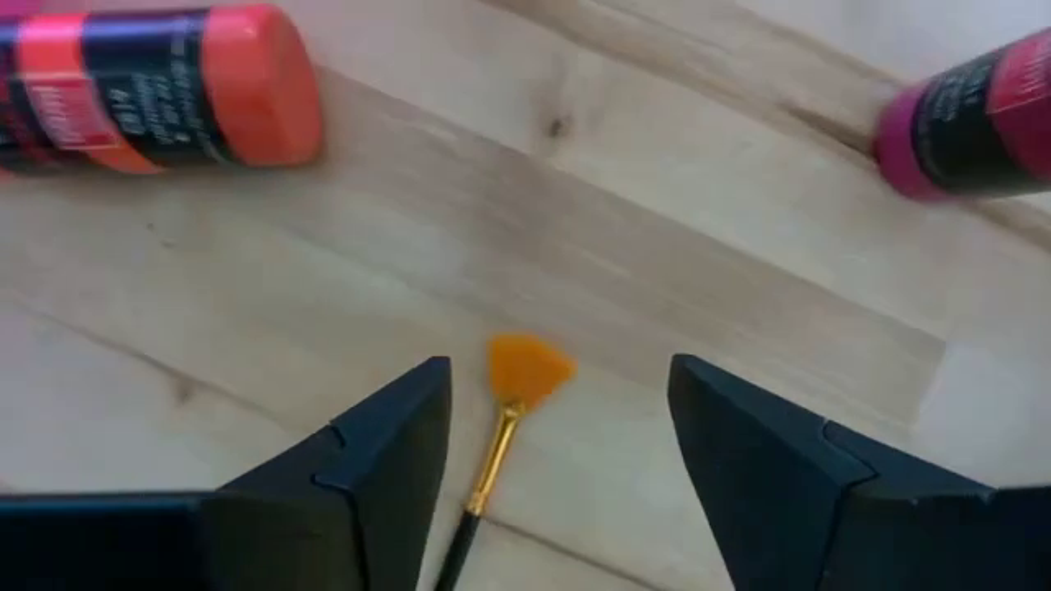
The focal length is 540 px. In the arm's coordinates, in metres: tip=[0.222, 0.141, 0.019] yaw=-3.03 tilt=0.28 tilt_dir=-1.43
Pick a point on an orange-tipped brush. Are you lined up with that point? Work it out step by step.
Orange-tipped brush: pixel (531, 368)
Going straight down, the gripper lands at: (563, 353)
Error right in the image ≈ -0.009 m
Error up in the image ≈ -0.004 m
Image right, in the arm's axes = (cos(yaw), sin(yaw)) = (cos(-3.03), sin(-3.03)) = (-0.994, -0.111)
Image up, in the arm's axes = (-sin(yaw), cos(yaw)) = (0.111, -0.994)
Move = error right × image right + error up × image up = -0.009 × (-0.994, -0.111) + (-0.004) × (0.111, -0.994) = (0.009, 0.005) m
Target = tip + move = (0.222, 0.141) + (0.009, 0.005) = (0.231, 0.146) m
Distance to move = √(0.009² + 0.005²) = 0.010 m
Lined up (within 0.02 m)? 0.010 < 0.02, so yes
